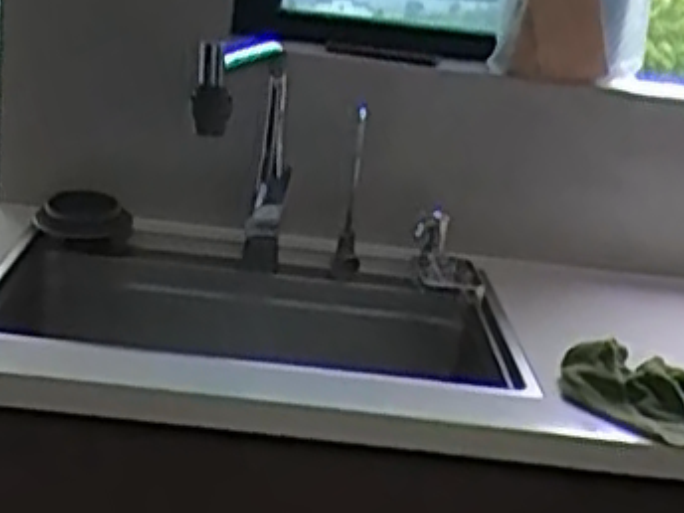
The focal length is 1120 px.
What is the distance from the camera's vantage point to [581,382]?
1.224 m

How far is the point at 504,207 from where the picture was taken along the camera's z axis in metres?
1.672

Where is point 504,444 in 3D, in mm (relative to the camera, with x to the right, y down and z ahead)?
(171, 199, 1190)

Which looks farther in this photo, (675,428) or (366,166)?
(366,166)

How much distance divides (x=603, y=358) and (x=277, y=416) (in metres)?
0.370

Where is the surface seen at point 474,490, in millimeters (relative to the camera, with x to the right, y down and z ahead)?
(143, 253, 1214)

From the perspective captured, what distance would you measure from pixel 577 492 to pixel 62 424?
0.556 m

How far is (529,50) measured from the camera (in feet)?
5.208

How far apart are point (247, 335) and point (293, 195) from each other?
196 millimetres

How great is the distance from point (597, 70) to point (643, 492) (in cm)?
69.0

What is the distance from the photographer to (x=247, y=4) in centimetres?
162.9

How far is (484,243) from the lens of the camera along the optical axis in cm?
166.1

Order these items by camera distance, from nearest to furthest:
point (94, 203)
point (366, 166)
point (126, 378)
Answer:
point (126, 378), point (94, 203), point (366, 166)

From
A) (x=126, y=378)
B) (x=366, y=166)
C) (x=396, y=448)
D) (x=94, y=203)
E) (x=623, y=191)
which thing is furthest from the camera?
(x=623, y=191)

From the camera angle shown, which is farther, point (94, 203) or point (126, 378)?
point (94, 203)

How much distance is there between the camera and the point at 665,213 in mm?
1770

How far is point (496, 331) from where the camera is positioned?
1.429 meters

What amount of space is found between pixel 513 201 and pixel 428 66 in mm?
267

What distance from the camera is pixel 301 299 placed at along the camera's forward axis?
148.7 cm

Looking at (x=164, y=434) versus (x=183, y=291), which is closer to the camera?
(x=164, y=434)

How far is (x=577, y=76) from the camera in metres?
1.646

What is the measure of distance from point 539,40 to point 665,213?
1.209 feet

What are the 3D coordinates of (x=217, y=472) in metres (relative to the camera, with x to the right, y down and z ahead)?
(-0.132, 0.229, 1.174)
